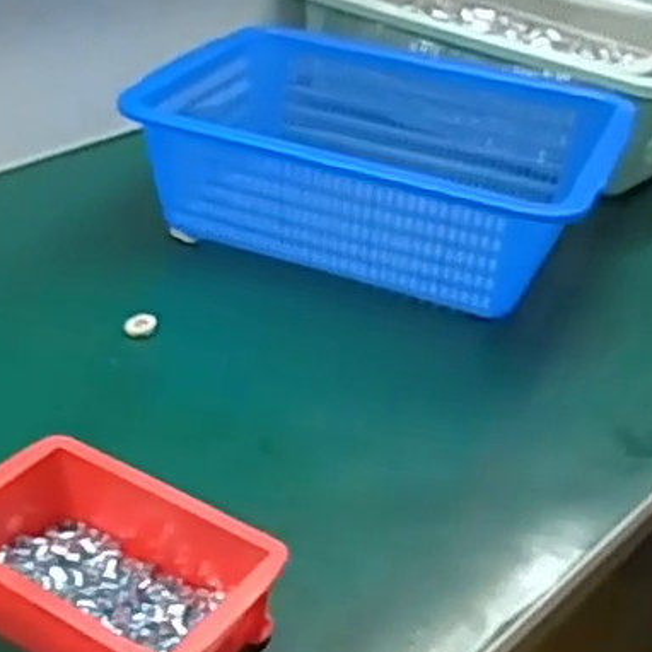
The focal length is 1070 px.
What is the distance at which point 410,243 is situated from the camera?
80.0 centimetres

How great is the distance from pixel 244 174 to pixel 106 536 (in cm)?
36.2

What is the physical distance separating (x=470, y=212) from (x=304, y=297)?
15.2 cm

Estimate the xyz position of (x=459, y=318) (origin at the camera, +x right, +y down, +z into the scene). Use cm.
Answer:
(10.1, -0.4, 83.5)

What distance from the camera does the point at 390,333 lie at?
81.2 centimetres

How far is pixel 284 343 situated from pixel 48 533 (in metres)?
0.285

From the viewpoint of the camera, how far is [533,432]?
71.3cm

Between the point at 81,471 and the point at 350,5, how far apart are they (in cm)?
71.2

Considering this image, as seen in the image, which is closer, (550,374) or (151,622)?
(151,622)

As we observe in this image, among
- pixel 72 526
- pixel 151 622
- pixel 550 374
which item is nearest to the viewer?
pixel 151 622

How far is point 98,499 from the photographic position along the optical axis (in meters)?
0.544

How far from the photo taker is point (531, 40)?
48.82 inches

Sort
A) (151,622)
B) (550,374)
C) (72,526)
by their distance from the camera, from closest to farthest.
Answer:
(151,622) → (72,526) → (550,374)

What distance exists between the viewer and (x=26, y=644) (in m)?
0.482

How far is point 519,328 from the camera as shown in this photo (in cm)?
82.0

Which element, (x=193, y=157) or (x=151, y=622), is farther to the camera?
(x=193, y=157)

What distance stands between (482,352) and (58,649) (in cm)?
42.1

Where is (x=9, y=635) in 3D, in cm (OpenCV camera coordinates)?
(-15.0, 14.6, 48.8)

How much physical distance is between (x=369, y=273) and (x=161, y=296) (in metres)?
0.158

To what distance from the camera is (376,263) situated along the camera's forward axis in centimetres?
82.2

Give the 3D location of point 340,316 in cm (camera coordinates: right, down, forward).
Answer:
(1.0, -0.6, 82.7)

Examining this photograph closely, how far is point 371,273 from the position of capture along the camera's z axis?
0.828 m
